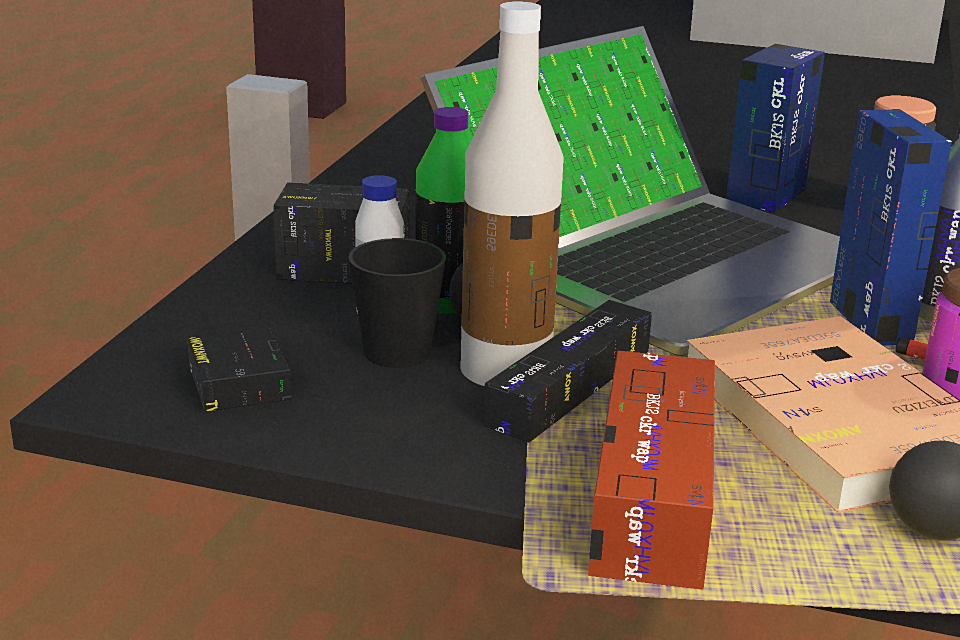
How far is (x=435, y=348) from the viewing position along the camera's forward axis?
44.79 inches

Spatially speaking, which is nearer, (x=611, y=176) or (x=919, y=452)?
(x=919, y=452)

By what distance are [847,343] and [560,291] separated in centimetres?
26.5

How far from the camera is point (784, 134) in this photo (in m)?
1.418

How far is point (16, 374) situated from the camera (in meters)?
2.396

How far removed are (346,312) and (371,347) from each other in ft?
0.345

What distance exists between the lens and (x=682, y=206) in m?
1.430

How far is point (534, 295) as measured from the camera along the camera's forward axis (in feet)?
3.421

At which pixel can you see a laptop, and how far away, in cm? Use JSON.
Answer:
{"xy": [647, 198], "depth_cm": 140.8}

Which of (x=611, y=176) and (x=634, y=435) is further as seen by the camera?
(x=611, y=176)

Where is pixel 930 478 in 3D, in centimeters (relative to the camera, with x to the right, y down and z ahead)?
(29.4, 10.4, 86.6)

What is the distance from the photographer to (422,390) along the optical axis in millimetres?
1070

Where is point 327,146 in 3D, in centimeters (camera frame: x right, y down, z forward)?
(-41.6, -47.3, 361.3)

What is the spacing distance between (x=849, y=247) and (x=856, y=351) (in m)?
0.145

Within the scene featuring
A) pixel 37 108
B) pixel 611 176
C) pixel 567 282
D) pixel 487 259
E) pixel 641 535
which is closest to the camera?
pixel 641 535

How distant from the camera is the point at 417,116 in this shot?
1.743 m

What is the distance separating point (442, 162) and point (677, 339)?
0.254 meters

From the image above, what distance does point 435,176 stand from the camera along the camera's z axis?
115.0 cm

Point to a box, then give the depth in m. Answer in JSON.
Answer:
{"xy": [889, 223], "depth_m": 1.120}
